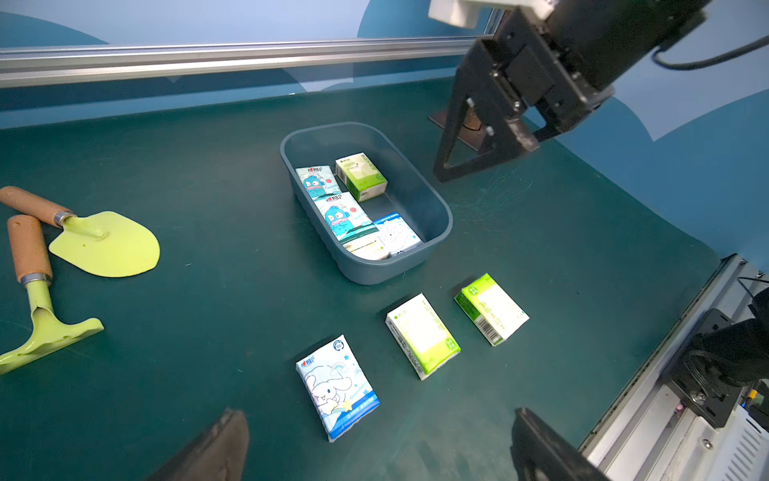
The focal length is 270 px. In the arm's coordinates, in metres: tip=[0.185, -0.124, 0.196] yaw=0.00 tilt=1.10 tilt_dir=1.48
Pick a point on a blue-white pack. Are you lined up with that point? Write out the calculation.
Blue-white pack: pixel (338, 387)
Spot straight below the gripper: (345, 444)
Gap right in the image ≈ -0.011 m
Gap up in the image ≈ 0.039 m
Image right, in the arm's axes = (cos(yaw), sin(yaw)) = (cos(0.00), sin(0.00)) = (1.000, 0.000)
Image up, in the arm's axes = (-sin(yaw), cos(yaw)) = (0.000, 1.000)
Move = gap right × image right + gap up × image up = -0.011 × (1.000, 0.000) + 0.039 × (0.000, 1.000) = (-0.011, 0.039) m
Goal = tip + move = (0.185, -0.124) + (-0.011, 0.039) = (0.174, -0.085) m
Length of the move = √((-0.011)² + 0.039²) = 0.041 m
Lined up (within 0.02 m)? 0.041 ≥ 0.02, so no
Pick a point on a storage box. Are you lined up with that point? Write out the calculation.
Storage box: pixel (373, 271)
Spot straight below the gripper: (345, 444)
Gap right in the image ≈ 0.018 m
Gap up in the image ≈ 0.150 m
Image right, in the arm's axes = (cos(yaw), sin(yaw)) = (cos(0.00), sin(0.00)) = (1.000, 0.000)
Image up, in the arm's axes = (-sin(yaw), cos(yaw)) = (0.000, 1.000)
Move = gap right × image right + gap up × image up = 0.018 × (1.000, 0.000) + 0.150 × (0.000, 1.000) = (0.018, 0.150) m
Goal = tip + move = (0.185, -0.124) + (0.018, 0.150) = (0.203, 0.026) m
Length of the move = √(0.018² + 0.150²) = 0.151 m
Lined up (within 0.02 m)? 0.151 ≥ 0.02, so no
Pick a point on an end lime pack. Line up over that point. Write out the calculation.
End lime pack: pixel (491, 310)
Spot straight below the gripper: (345, 444)
Gap right in the image ≈ 0.161 m
Gap up in the image ≈ 0.124 m
Image right, in the arm's axes = (cos(yaw), sin(yaw)) = (cos(0.00), sin(0.00)) = (1.000, 0.000)
Image up, in the arm's axes = (-sin(yaw), cos(yaw)) = (0.000, 1.000)
Move = gap right × image right + gap up × image up = 0.161 × (1.000, 0.000) + 0.124 × (0.000, 1.000) = (0.161, 0.124) m
Goal = tip + move = (0.185, -0.124) + (0.161, 0.124) = (0.346, 0.000) m
Length of the move = √(0.161² + 0.124²) = 0.203 m
Already lined up (within 0.02 m)? 0.203 ≥ 0.02, so no
